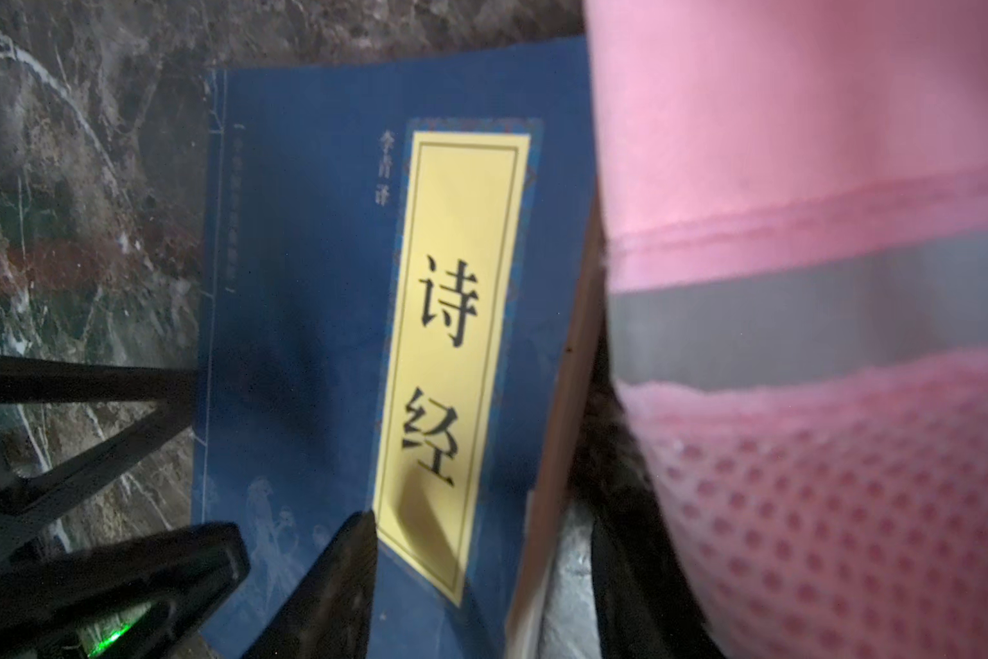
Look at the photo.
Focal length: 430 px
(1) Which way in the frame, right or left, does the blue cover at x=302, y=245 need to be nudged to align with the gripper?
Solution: Right
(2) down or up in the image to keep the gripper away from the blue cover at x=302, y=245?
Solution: Down
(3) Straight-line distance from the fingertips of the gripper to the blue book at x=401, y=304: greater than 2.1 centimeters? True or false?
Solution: True
